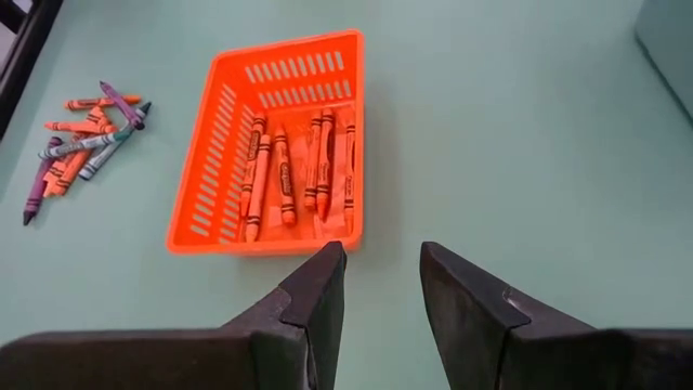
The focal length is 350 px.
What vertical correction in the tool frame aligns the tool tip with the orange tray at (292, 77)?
up 5.1 cm
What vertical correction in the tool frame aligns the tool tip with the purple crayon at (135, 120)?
up 1.2 cm
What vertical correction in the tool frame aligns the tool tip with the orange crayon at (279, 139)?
up 0.3 cm
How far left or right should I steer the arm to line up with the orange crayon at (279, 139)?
left 6.8 cm
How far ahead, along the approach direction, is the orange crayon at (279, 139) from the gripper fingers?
approximately 18.9 cm
